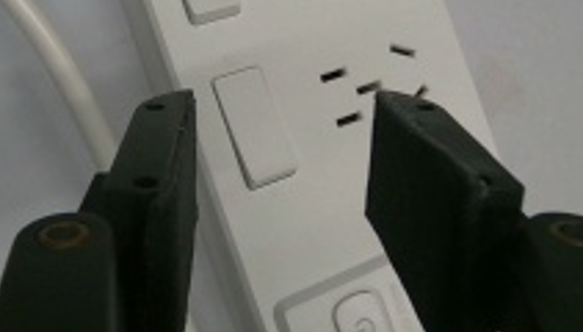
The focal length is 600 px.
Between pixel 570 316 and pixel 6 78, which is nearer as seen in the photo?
pixel 570 316

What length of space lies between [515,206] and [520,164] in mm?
141

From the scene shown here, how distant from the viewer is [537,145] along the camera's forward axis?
0.216m

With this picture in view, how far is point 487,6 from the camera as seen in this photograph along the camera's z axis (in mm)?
212

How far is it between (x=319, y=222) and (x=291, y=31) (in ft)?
0.166

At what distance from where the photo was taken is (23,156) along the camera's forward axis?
155 mm

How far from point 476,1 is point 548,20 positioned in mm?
31

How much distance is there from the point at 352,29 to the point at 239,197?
56 mm

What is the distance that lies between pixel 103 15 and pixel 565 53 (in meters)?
0.163

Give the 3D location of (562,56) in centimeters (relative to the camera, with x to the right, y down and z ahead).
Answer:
(9.7, -4.0, 22.3)

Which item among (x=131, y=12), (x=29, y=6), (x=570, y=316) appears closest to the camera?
(x=570, y=316)

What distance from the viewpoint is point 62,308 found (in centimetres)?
6.0

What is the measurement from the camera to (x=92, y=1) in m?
0.165

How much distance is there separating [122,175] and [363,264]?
9.3cm

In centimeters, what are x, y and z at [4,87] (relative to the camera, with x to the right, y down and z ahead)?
(-7.7, -2.1, 15.4)

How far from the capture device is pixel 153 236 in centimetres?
7.7

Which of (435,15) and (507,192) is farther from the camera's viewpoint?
(435,15)

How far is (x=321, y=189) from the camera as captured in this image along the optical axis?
158 mm

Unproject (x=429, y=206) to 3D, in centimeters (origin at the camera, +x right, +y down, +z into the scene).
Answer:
(2.0, 0.6, 9.1)

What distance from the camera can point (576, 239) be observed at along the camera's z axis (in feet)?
0.252

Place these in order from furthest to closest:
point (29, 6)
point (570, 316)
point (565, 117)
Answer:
point (565, 117) > point (29, 6) > point (570, 316)

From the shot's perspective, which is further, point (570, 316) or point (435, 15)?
point (435, 15)

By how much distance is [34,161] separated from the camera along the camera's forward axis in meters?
0.156
